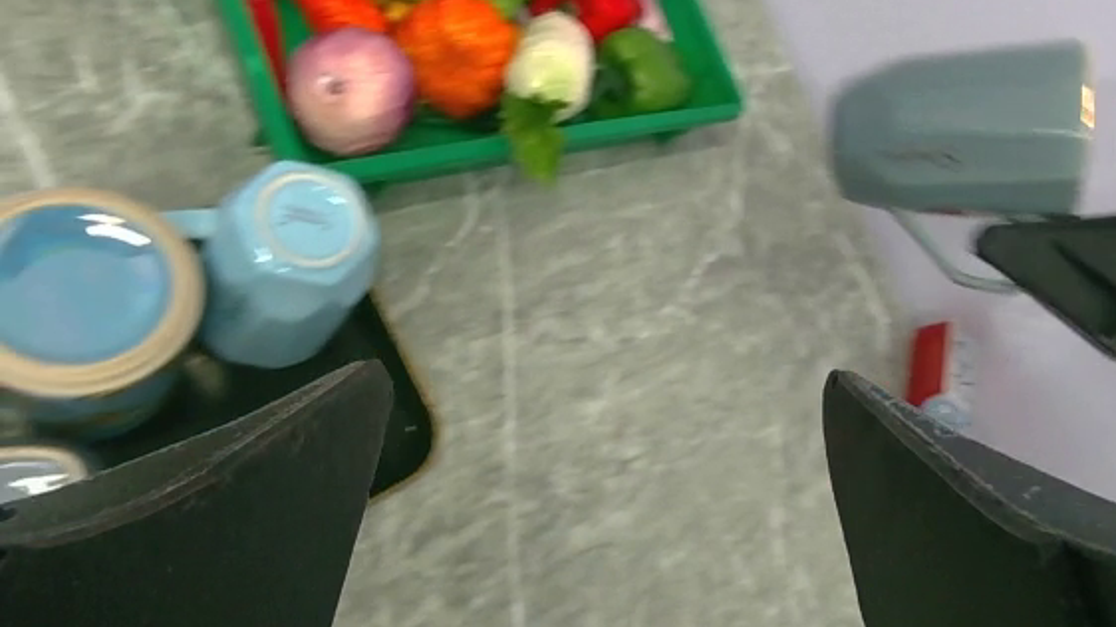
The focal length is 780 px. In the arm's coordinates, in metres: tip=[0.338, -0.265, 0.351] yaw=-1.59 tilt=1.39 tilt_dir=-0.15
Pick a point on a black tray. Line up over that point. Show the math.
Black tray: at (219, 393)
Spot straight below the gripper: (255, 559)
Gap right in the picture ≈ -0.037 m
Gap up in the picture ≈ 0.080 m
Picture right, in the arm's axes = (cos(yaw), sin(yaw)) = (cos(-1.59), sin(-1.59)) = (-0.019, -1.000)
Picture up, in the arm's axes = (-sin(yaw), cos(yaw)) = (1.000, -0.019)
Move = gap right · picture right + gap up · picture up = -0.037 · (-0.019, -1.000) + 0.080 · (1.000, -0.019) = (0.081, 0.035) m
Goal = tip + move = (0.338, -0.265) + (0.081, 0.035) = (0.419, -0.230) m
Length of the move = √(0.081² + 0.035²) = 0.088 m
Lined up already (within 0.02 m)? 0.088 ≥ 0.02, so no
